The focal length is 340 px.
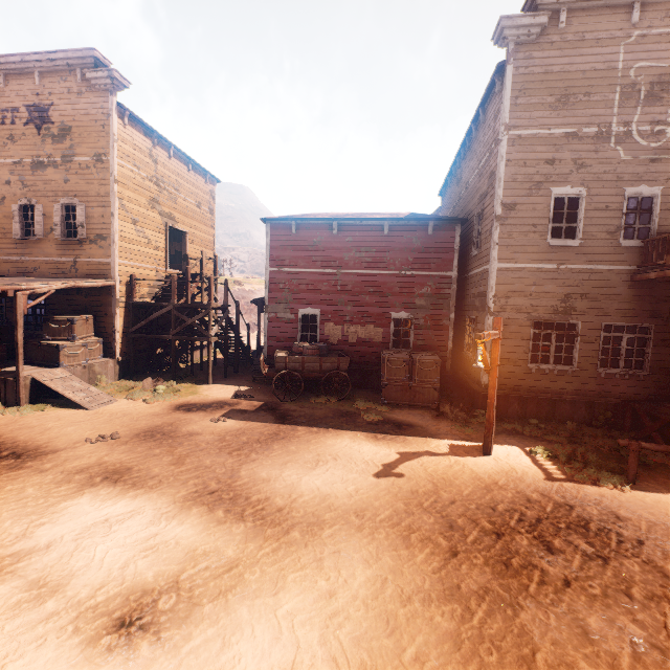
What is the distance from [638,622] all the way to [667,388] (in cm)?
923

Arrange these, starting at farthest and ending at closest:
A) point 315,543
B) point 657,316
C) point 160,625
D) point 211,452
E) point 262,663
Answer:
point 657,316 > point 211,452 > point 315,543 > point 160,625 > point 262,663

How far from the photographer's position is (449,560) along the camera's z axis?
4727 millimetres

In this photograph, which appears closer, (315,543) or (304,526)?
(315,543)

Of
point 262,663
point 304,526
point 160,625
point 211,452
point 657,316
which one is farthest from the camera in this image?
point 657,316

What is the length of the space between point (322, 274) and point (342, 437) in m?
7.59

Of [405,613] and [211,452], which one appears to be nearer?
[405,613]

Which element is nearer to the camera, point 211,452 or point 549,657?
point 549,657

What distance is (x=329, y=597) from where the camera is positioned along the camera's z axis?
4.06m

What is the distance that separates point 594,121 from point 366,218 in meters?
7.56

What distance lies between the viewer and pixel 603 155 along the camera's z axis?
9.95 m

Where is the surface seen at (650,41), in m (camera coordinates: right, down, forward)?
(9.00, -8.38, 9.55)

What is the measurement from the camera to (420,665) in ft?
10.9

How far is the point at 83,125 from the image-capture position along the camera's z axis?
13375mm

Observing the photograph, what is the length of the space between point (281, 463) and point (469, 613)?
177 inches

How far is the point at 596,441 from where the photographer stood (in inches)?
364

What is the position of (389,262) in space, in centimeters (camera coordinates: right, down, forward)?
(228, -302, 1392)

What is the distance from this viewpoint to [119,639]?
3451mm

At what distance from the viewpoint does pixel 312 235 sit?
14320mm

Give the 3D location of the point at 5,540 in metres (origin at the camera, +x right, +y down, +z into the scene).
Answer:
(-4.68, 2.92, 4.76)

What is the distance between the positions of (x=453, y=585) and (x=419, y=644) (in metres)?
1.01

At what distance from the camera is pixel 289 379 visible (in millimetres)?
12633

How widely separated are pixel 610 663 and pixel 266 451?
6397 mm
